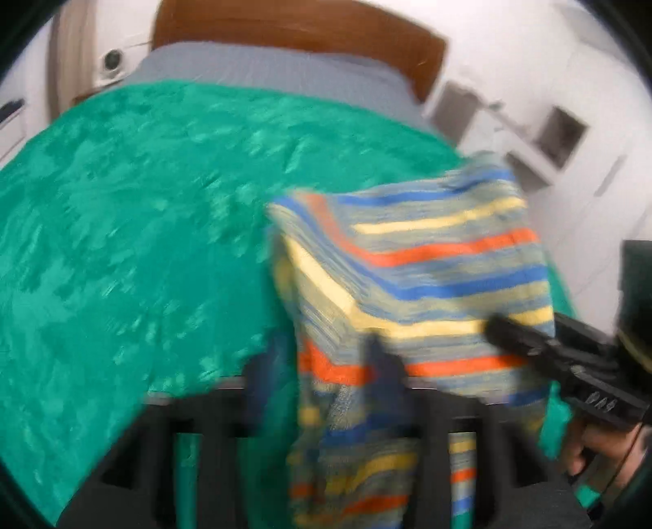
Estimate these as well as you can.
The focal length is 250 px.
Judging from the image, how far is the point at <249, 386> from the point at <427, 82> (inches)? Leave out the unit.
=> 73.8
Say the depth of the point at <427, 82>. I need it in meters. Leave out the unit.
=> 1.230
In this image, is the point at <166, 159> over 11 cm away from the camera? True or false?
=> True.
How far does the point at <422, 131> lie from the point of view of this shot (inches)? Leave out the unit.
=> 29.4
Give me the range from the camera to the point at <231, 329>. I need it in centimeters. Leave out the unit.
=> 16.8
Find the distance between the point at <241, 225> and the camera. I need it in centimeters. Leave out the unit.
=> 23.5
